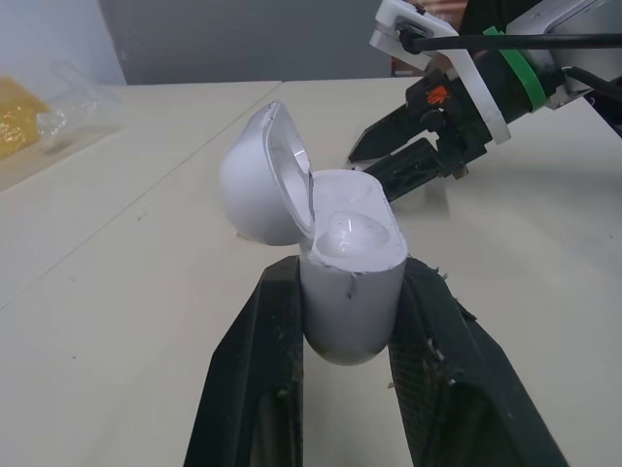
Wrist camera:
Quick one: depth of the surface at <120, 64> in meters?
0.774 m

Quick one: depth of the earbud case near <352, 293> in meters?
0.069 m

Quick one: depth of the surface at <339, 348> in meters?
0.077 m

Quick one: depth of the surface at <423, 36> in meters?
0.199 m

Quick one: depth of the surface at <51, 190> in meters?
0.360 m

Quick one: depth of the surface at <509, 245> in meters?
0.224 m

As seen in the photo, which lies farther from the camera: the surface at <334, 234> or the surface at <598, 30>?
the surface at <598, 30>

